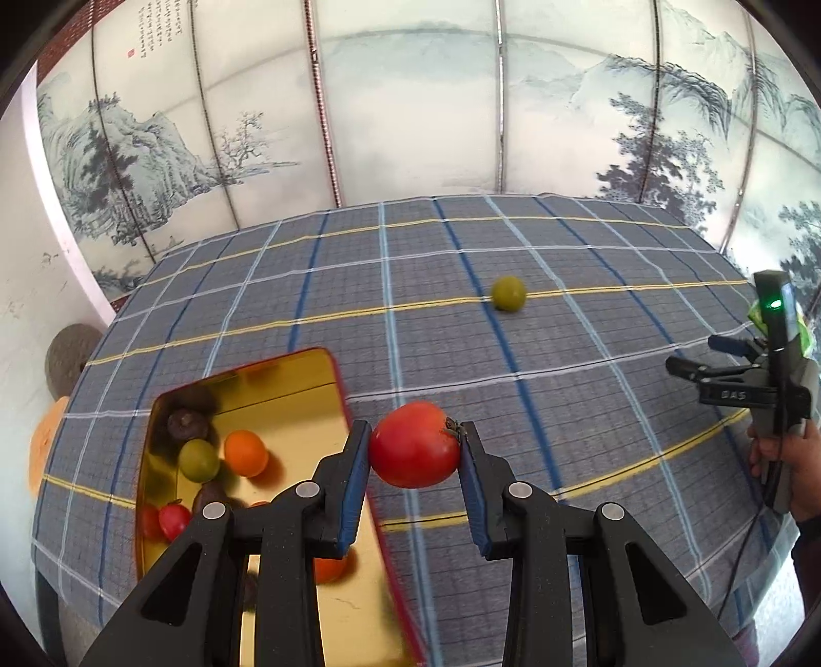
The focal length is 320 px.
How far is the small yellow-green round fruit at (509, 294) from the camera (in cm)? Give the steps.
Physical size ≈ 3.7 cm
Endpoints: (509, 275), (509, 311)
Size in the image = 311 - 275 = 36 px
Depth = focal length · physical size / size in the image = 320 · 3.7 / 36 = 32.9 cm
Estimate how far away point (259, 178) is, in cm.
85.9
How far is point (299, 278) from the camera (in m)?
0.401
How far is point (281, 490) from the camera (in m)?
0.205
